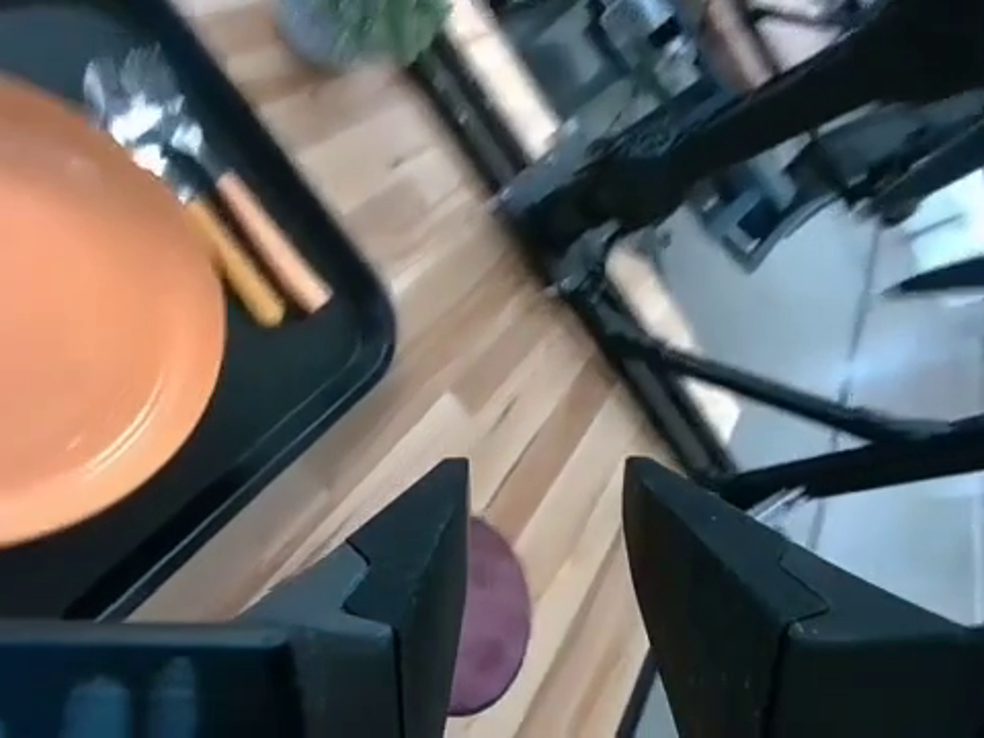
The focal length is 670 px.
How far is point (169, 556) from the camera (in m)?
0.360
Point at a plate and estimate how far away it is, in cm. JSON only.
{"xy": [31, 304], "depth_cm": 36.2}
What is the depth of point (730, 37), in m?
1.387
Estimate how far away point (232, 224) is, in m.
0.463
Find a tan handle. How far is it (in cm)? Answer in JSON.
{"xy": [310, 290], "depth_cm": 47.5}
